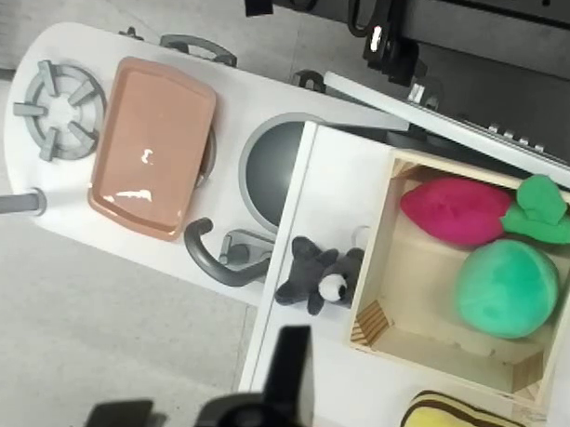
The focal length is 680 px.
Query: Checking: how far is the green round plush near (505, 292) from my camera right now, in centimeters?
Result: 41.3
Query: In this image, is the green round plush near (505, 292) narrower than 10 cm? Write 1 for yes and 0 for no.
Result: 1
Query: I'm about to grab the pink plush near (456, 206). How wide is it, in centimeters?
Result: 4.2
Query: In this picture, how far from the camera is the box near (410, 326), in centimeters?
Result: 50.0
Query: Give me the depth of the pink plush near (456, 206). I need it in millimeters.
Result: 422
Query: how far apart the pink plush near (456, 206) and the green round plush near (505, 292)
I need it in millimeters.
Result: 61
